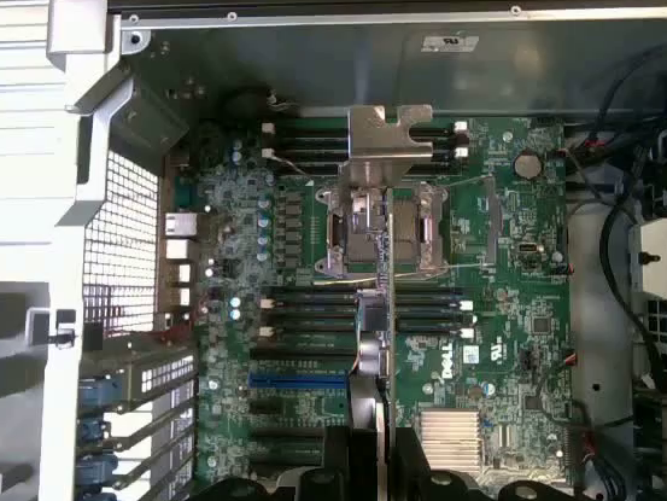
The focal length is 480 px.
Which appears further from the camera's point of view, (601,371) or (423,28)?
(601,371)

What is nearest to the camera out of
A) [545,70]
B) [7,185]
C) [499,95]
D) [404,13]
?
[404,13]

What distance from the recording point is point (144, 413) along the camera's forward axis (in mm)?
280

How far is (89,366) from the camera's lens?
254 millimetres

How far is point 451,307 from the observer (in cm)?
35.4

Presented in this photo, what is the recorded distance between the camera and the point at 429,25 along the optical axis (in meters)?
0.24

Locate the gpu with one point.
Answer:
(385, 327)

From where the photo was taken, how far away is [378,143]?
0.439 ft

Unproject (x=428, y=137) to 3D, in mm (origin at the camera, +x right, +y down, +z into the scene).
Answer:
(74, -88, 370)

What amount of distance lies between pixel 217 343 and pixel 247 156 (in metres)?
0.15

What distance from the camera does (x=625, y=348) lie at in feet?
1.16

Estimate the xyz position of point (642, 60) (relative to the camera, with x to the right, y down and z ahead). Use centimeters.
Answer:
(18.0, -11.0, 27.6)

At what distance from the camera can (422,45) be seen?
10.63 inches

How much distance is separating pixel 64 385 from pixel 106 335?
0.05m

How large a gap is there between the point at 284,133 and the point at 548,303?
240mm

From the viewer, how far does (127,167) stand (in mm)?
297

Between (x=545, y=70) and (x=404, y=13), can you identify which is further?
(x=545, y=70)

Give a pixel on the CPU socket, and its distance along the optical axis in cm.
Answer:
(407, 239), 36.4 cm

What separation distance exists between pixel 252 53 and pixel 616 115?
0.880 feet
